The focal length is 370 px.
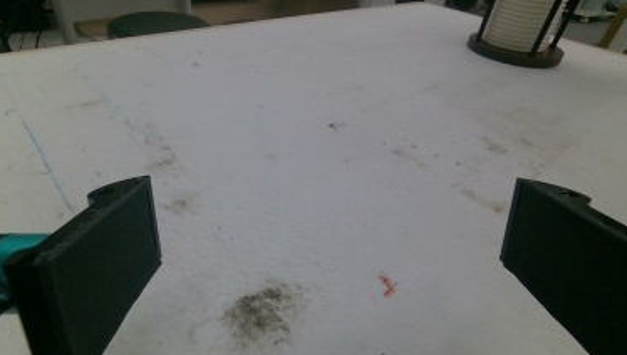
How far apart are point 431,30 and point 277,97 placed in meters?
0.330

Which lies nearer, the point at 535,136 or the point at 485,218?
the point at 485,218

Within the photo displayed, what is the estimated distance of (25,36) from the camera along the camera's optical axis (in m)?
1.743

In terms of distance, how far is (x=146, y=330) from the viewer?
4.99 inches

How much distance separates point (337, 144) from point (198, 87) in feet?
0.428

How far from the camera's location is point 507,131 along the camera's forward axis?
0.952 feet

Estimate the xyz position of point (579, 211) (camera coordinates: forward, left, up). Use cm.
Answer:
(7.7, -5.4, -0.7)

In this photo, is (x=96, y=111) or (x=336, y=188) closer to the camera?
(x=336, y=188)

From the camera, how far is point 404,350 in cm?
13.3

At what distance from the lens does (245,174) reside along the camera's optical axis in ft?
0.680

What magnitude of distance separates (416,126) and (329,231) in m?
0.138

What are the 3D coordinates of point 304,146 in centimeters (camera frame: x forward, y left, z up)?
(23.8, 0.6, 2.0)

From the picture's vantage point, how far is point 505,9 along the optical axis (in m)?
0.427

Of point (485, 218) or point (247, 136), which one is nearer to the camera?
point (485, 218)

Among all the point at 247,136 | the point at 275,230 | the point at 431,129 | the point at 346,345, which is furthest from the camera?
the point at 431,129

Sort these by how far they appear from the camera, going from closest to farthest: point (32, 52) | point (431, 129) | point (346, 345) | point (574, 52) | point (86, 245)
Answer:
1. point (86, 245)
2. point (346, 345)
3. point (431, 129)
4. point (32, 52)
5. point (574, 52)

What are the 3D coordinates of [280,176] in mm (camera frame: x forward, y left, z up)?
(210, 19, 0)

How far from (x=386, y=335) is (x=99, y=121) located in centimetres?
22.1

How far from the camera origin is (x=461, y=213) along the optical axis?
0.663 ft

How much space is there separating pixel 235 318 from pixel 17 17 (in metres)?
2.318

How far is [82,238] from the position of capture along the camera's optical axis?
0.062m

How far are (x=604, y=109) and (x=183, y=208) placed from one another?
1.258ft

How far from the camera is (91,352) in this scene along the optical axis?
0.205 feet
